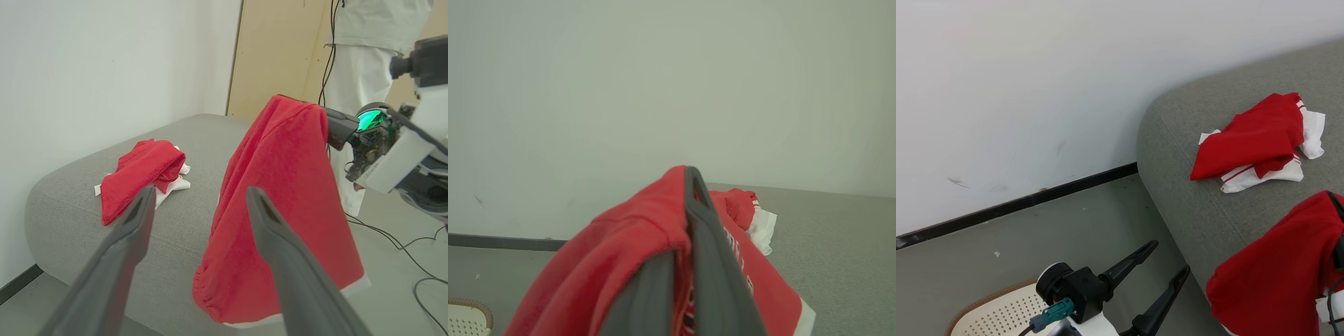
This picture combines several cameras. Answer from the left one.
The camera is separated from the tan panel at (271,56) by 151.9 centimeters.
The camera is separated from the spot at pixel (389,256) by 102.8 centimeters.
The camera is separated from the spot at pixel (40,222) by 45.8 centimeters.
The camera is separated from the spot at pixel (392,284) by 87.6 centimeters.
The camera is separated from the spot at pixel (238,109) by 171.1 centimeters.
